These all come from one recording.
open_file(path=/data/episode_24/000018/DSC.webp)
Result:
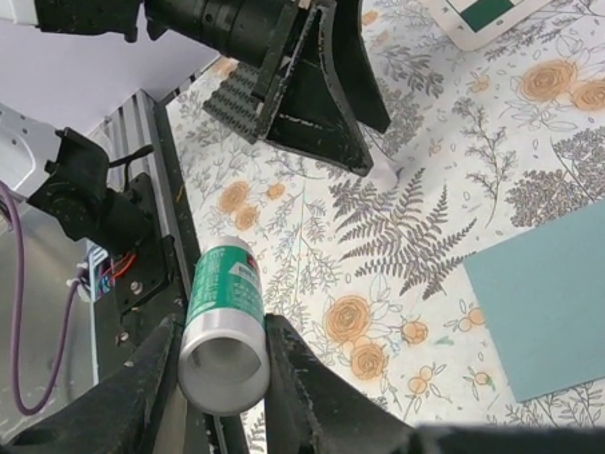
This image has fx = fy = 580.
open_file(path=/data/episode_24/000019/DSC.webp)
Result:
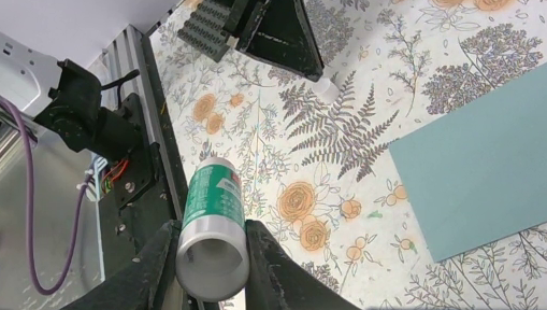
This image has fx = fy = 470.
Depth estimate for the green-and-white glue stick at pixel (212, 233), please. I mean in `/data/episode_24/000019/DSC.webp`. 0.116 m.
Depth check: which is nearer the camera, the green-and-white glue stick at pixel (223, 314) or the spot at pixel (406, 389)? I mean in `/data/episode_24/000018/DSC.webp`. The green-and-white glue stick at pixel (223, 314) is closest.
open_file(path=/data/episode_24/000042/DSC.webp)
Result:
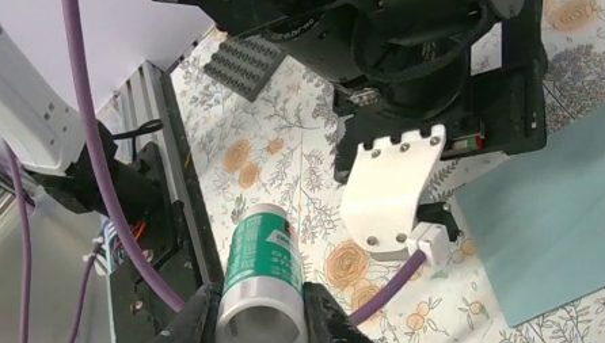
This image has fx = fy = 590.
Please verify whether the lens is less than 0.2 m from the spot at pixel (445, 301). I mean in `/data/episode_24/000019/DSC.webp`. No
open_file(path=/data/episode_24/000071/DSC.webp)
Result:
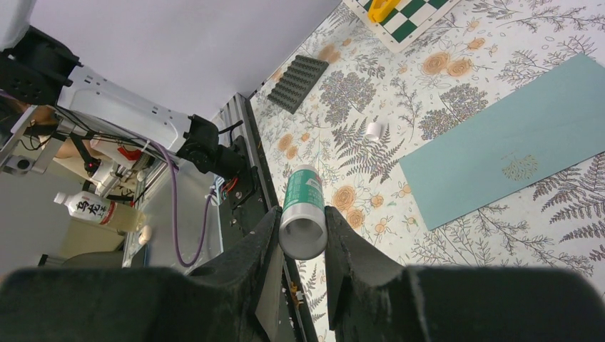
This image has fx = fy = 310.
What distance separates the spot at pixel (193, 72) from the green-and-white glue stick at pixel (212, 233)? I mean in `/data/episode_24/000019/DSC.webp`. I get 0.552 m.
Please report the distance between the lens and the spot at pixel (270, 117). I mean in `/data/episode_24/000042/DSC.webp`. Approximately 0.612 m.
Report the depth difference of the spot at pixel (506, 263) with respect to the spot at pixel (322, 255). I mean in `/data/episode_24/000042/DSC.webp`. Approximately -0.104 m.
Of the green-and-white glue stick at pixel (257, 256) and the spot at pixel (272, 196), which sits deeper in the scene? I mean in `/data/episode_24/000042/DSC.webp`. Probably the spot at pixel (272, 196).
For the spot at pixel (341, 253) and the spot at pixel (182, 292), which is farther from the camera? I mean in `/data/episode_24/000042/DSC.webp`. That's the spot at pixel (182, 292).
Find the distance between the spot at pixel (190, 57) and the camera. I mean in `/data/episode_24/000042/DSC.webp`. The spot at pixel (190, 57) sits about 0.808 m away.
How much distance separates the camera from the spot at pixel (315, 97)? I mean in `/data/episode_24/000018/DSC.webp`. 0.396 m or so.
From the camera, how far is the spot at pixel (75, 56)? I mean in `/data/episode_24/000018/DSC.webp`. I'd estimate 0.810 m.
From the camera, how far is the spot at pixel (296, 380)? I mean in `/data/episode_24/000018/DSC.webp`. Estimated at 0.096 m.
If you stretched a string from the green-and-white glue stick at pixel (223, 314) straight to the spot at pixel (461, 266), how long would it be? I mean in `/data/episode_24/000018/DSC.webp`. roughly 0.329 m
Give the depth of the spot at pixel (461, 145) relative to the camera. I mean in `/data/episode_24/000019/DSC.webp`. The depth is 0.370 m.
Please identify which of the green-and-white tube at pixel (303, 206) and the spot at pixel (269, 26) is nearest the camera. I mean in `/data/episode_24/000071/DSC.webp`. The green-and-white tube at pixel (303, 206) is nearer the lens.
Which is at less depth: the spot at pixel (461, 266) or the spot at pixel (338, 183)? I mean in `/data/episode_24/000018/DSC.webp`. That's the spot at pixel (461, 266).
